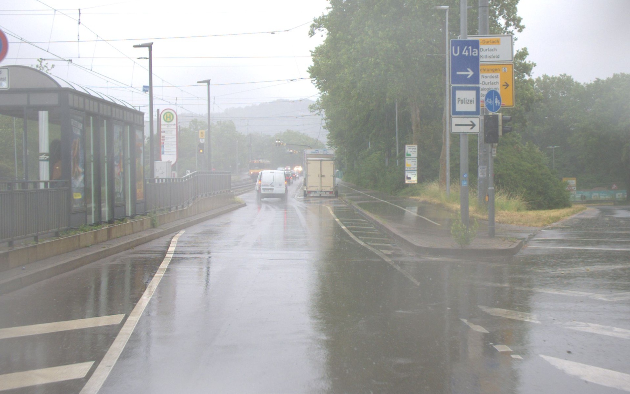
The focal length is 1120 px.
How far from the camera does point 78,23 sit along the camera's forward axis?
16.0 meters

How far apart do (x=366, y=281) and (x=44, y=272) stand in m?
7.96

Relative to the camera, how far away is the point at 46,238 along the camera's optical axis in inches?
699

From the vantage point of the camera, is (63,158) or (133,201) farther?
(133,201)

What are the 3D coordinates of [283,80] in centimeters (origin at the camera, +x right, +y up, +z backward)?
(-58, 220, -2224)

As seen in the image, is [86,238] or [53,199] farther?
[86,238]

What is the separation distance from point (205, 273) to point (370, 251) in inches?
1382

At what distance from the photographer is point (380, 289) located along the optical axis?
72.9ft

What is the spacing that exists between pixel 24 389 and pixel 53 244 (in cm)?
814

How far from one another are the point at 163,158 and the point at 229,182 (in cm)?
1646

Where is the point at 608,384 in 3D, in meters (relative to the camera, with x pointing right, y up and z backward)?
(2.20, -1.42, -8.37)

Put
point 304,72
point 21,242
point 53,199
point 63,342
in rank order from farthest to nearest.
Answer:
point 304,72 → point 53,199 → point 21,242 → point 63,342

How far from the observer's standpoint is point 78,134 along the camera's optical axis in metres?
20.0

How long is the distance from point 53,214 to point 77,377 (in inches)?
397

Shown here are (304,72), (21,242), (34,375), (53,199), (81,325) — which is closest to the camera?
(34,375)

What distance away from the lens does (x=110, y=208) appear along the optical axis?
75.0 feet

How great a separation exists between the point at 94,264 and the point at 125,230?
17.2 ft

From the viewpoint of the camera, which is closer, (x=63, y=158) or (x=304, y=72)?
(x=63, y=158)

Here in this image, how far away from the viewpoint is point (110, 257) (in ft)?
65.2

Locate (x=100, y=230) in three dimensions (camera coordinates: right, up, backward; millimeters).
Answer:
(-4101, -723, -21713)

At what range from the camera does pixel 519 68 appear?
134 feet

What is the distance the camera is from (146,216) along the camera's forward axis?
2706 centimetres

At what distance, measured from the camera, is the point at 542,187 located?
66.9 meters
